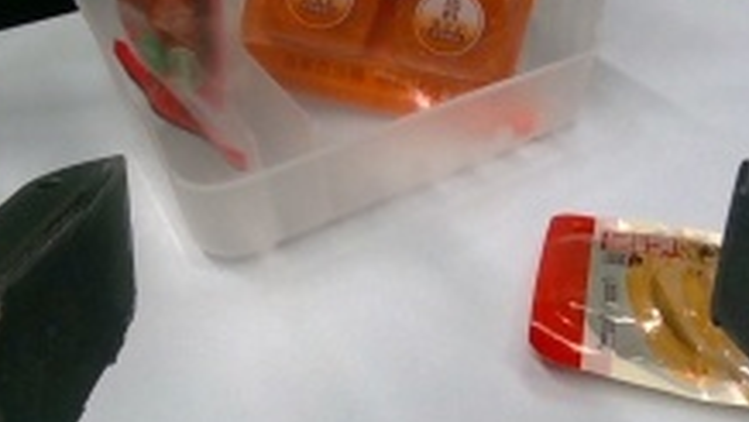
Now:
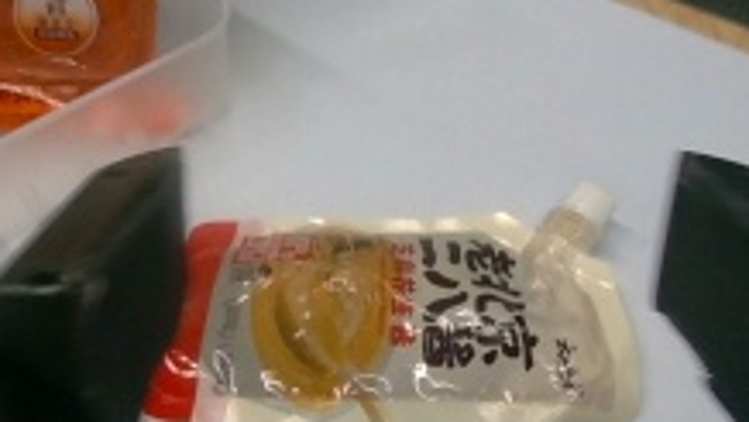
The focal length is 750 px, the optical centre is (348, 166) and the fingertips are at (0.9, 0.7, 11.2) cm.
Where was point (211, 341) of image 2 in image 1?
[594, 308]
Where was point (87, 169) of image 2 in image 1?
[464, 155]
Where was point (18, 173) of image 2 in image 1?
[413, 148]
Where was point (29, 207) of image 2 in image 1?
[417, 176]
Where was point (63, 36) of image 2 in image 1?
[451, 38]
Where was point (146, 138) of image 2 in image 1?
[510, 138]
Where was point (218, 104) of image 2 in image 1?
[566, 119]
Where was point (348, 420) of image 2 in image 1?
[723, 398]
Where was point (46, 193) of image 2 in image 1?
[432, 168]
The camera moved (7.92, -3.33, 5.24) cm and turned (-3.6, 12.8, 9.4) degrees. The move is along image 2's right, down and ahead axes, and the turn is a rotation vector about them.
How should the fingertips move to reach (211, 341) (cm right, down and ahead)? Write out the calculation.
Same point in image 1: (594, 308)
Lens distortion: small
With the camera's turn undone = (594, 308) rotated by (3.6, -12.8, -9.4) degrees = (432, 228)
Shift in x = 432 - 211 = 221 px
Pixels from centre = 432 - 348 = 84 px
Depth = (focal length * move right - pixels from centre * move ahead) / shift = (750 * 7.92 - 84 * 5.24) / 221 = (5940 - 440.16) / 221 = 5499.84 / 221 = 24.9 cm
Right of the camera = (x - centre x) * depth / focal length = (211 - 348) * 24.9 / 750 = -4.5 cm
Down from the camera = (y - centre y) * depth / focal length = (341 - 166) * 24.9 / 750 = 5.8 cm
From the fingertips = (right, down, depth) - fingertips = (-4.5, 5.8, 24.9) - (0.9, 0.7, 11.2) = (-5.4, 5.1, 13.7) cm
Between the fingers? no
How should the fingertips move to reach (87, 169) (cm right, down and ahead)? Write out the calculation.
Same point in image 1: (464, 155)
Lens distortion: small
With the camera's turn undone = (464, 155) rotated by (3.6, -12.8, -9.4) degrees = (289, 103)
Shift in x = 289 - 87 = 202 px
Pixels from centre = 289 - 348 = -59 px
Depth = (focal length * move right - pixels from centre * move ahead) / shift = (750 * 7.92 - (-59) * 5.24) / 202 = (5940 - (-309.16)) / 202 = 6249.16 / 202 = 30.9 cm
Right of the camera = (x - centre x) * depth / focal length = (87 - 348) * 30.9 / 750 = -10.8 cm
Down from the camera = (y - centre y) * depth / focal length = (169 - 166) * 30.9 / 750 = 0.1 cm
From the fingertips = (right, down, depth) - fingertips = (-10.8, 0.1, 30.9) - (0.9, 0.7, 11.2) = (-11.7, -0.6, 19.7) cm
Between the fingers? no
